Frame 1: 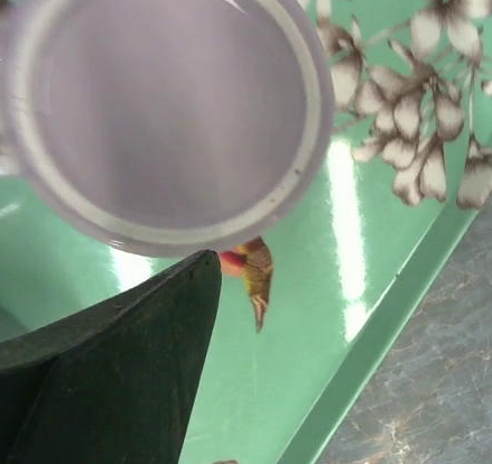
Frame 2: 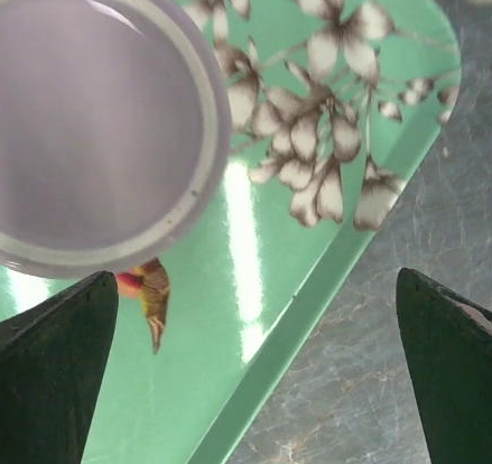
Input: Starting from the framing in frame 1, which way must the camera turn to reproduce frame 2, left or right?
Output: right
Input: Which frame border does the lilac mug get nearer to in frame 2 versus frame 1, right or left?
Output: left
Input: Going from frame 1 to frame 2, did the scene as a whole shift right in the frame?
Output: no
